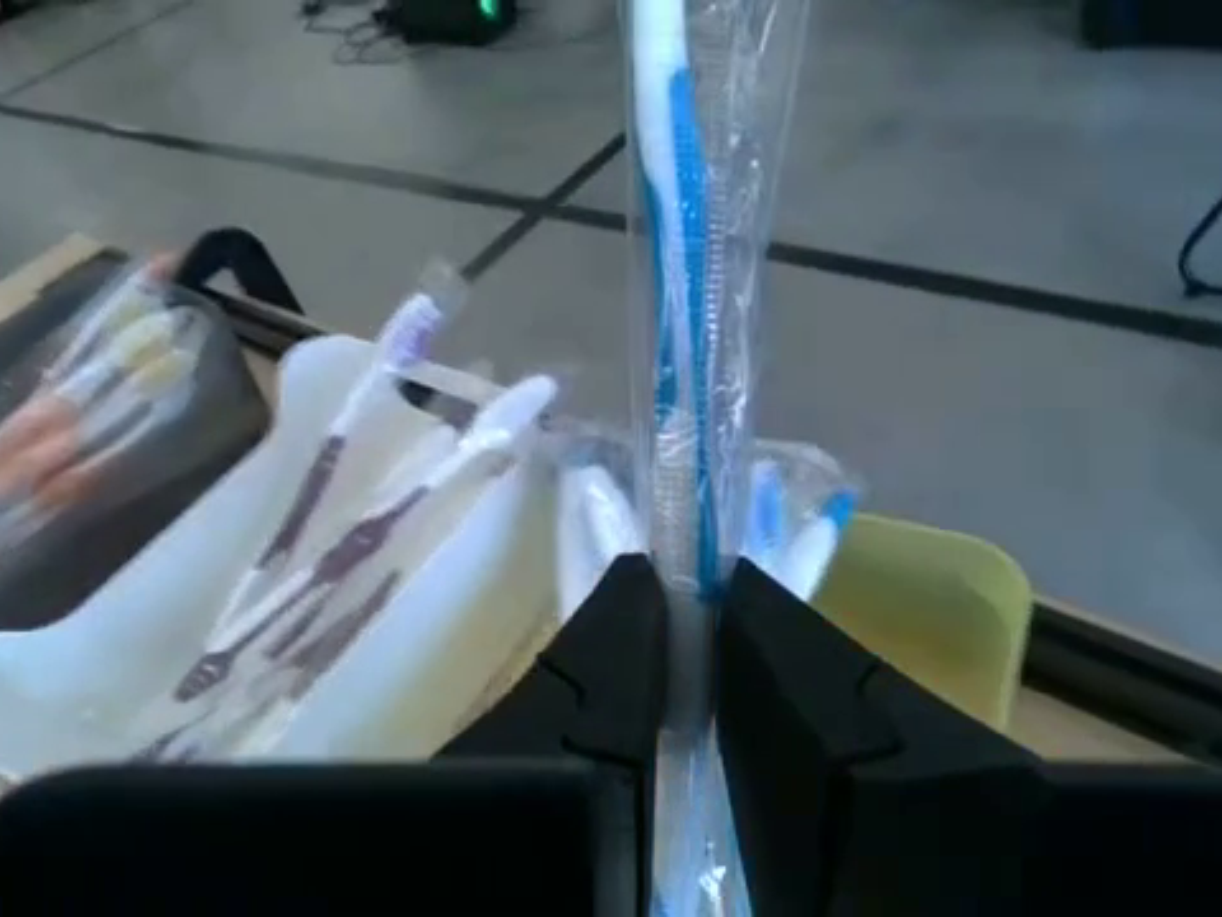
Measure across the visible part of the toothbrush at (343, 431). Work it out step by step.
Physical span ≈ 15.2 cm
Edges: (219, 621), (431, 300)
Span in pixels = √((431 - 219)² + (621 - 300)²) = 385 px
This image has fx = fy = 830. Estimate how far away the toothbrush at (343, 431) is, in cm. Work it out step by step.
Distance = focal length × physical span / span in pixels = 830 × 15.2 / 385 = 32.8 cm
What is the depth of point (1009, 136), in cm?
200.2
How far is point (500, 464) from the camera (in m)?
0.277
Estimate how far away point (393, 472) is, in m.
0.307
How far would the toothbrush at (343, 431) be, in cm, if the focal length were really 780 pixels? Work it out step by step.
Distance = focal length × physical span / span in pixels = 780 × 15.2 / 385 = 30.8 cm
